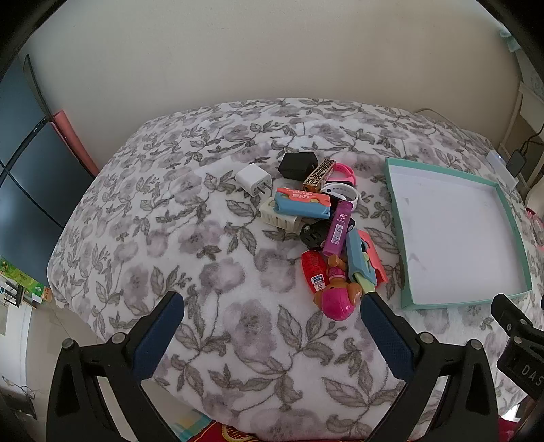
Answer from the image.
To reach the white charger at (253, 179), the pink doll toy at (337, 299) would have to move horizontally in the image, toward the left.
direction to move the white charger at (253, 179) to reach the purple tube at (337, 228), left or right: right
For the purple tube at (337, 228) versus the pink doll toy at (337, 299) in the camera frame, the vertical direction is up.
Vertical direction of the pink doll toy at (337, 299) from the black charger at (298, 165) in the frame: down
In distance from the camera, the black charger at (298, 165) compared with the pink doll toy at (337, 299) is farther.
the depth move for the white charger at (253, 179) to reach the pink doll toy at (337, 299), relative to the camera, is closer
